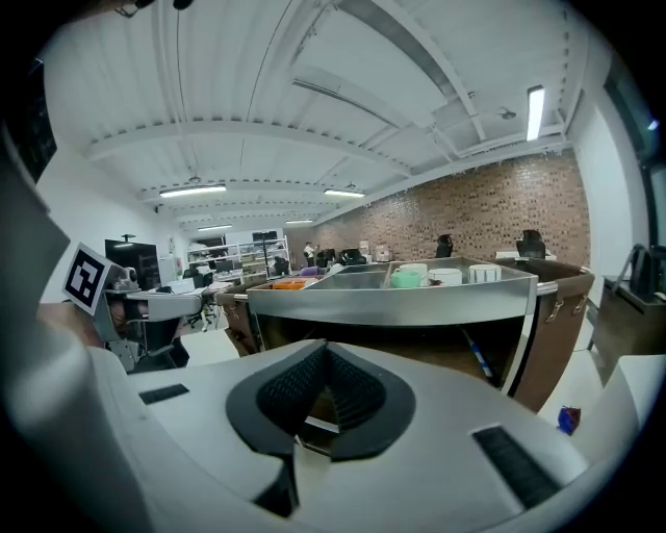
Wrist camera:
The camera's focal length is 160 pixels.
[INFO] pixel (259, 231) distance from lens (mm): 4485
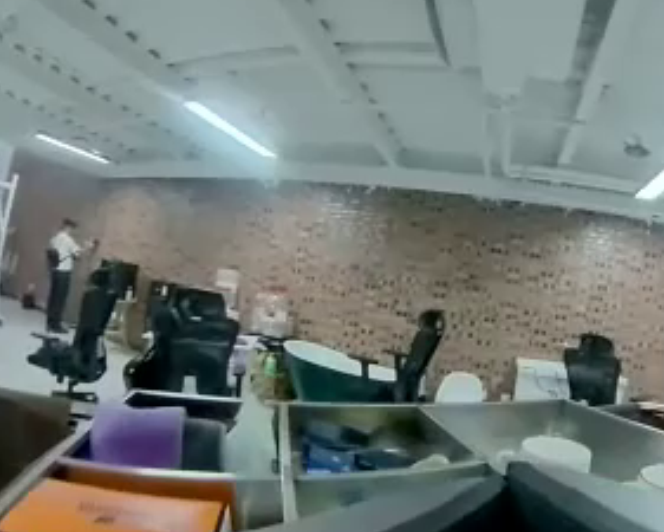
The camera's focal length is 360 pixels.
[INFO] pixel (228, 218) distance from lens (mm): 4554
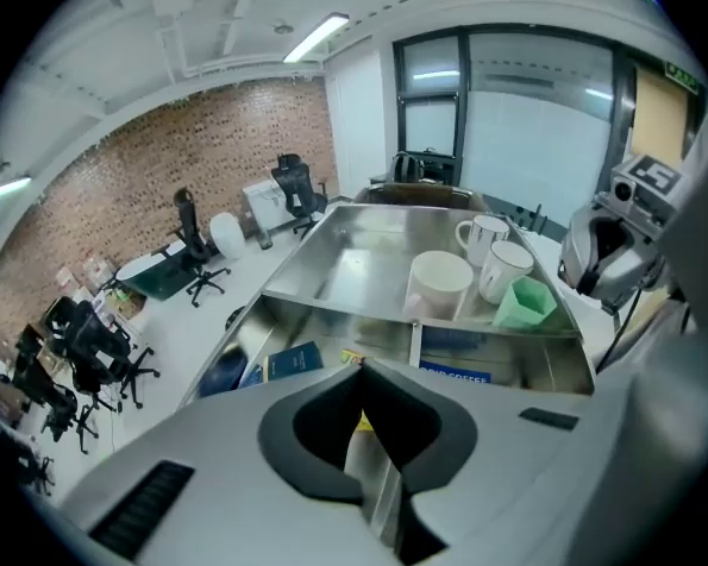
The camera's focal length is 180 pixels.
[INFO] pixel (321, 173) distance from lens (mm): 3009
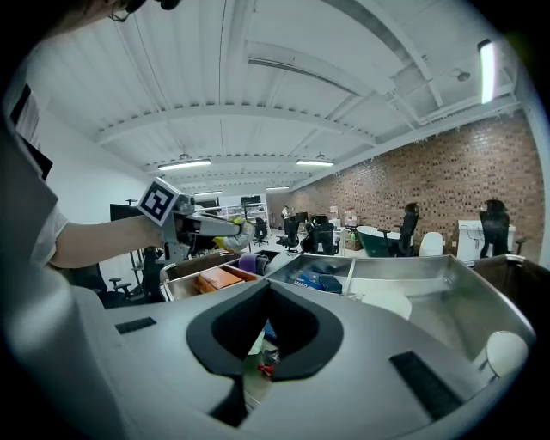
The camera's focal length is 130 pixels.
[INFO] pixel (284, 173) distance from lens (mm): 4414
